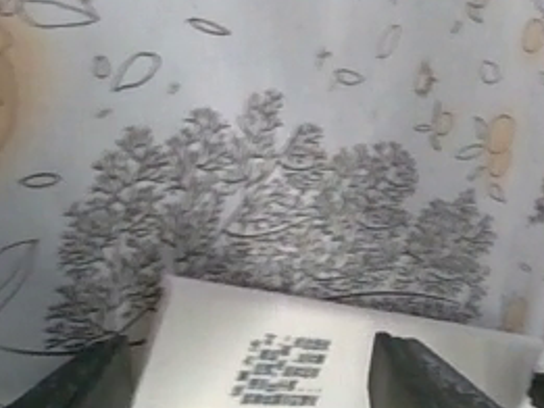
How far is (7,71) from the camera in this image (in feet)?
0.402

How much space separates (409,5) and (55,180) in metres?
0.082

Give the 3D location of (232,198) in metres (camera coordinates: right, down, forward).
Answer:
(-0.007, -0.001, 0.160)

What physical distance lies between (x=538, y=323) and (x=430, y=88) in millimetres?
104

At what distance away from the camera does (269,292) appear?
6.87 inches

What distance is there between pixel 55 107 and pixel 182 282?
0.041m

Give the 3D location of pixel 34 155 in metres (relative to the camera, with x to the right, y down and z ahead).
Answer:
(-0.034, -0.007, 0.129)

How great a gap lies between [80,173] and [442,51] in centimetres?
8.9

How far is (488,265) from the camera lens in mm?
231

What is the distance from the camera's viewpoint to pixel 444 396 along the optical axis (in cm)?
11.0

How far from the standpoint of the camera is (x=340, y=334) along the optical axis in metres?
0.193

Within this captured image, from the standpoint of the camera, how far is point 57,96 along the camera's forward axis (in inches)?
5.08

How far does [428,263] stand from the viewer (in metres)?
0.211

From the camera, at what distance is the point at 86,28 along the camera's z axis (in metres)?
0.129

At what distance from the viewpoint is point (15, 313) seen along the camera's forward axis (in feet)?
0.442

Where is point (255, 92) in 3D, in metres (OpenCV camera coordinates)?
(-0.003, -0.019, 0.156)

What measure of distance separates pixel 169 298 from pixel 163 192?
0.020m
